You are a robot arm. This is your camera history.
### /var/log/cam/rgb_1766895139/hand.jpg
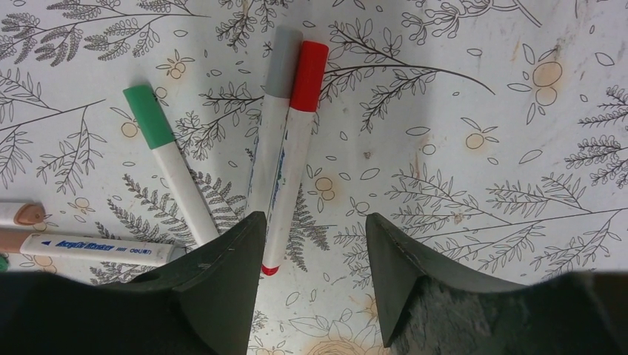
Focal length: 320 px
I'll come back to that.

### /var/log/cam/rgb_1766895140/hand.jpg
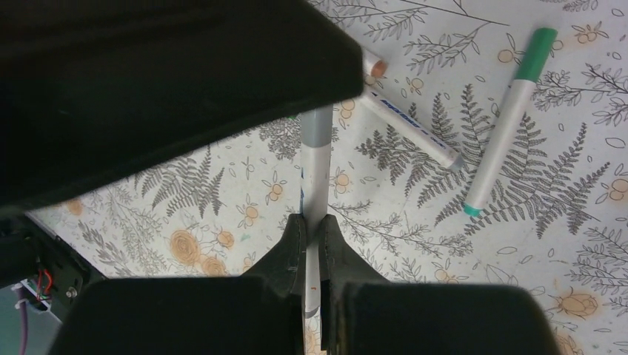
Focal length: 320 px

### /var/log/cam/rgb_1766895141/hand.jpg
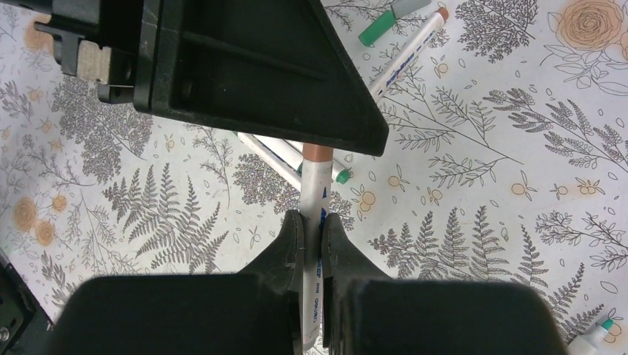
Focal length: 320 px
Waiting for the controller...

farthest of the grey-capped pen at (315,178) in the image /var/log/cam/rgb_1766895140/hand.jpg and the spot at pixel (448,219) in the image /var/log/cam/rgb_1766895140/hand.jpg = The spot at pixel (448,219) in the image /var/log/cam/rgb_1766895140/hand.jpg
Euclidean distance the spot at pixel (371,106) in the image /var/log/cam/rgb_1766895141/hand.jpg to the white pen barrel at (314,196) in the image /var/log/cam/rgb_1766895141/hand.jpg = 4.3 centimeters
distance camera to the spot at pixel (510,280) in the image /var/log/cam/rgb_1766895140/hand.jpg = 22.8 centimeters
